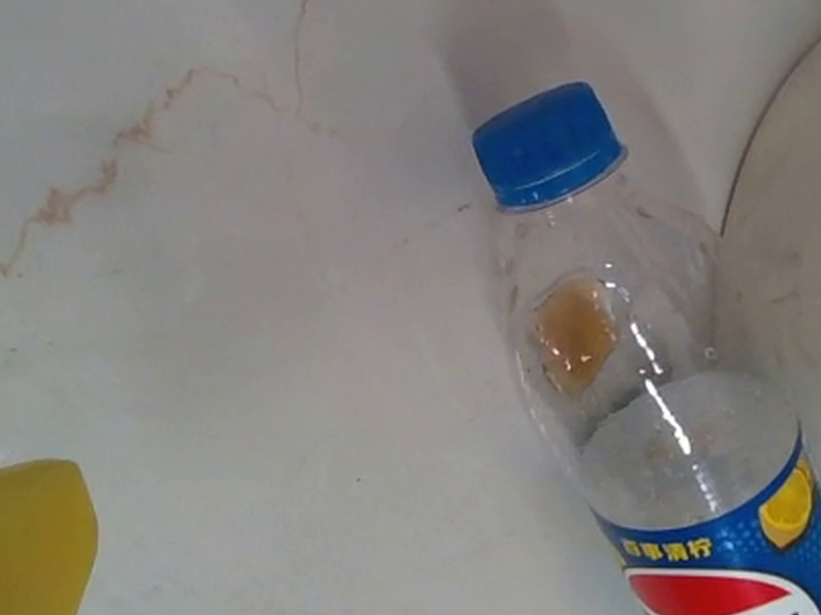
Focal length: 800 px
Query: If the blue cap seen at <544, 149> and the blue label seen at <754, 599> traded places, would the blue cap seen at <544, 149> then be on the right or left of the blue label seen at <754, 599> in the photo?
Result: right
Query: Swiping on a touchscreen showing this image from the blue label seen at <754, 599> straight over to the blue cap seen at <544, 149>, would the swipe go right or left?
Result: left
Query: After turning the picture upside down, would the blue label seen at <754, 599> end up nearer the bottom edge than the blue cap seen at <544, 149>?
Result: no
